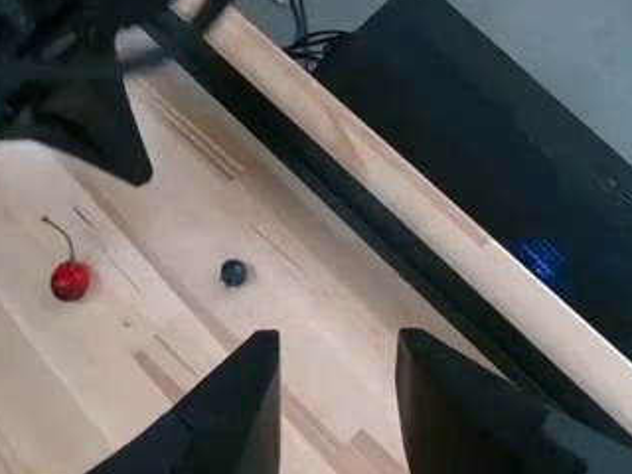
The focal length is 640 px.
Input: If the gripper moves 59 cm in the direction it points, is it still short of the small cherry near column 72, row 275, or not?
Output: no
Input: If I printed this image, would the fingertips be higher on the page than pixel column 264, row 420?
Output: yes
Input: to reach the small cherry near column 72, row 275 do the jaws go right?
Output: no
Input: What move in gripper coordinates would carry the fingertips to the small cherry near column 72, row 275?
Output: left 13.6 cm / down 9.2 cm / forward 25.0 cm
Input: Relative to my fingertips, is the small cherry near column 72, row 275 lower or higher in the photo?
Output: higher
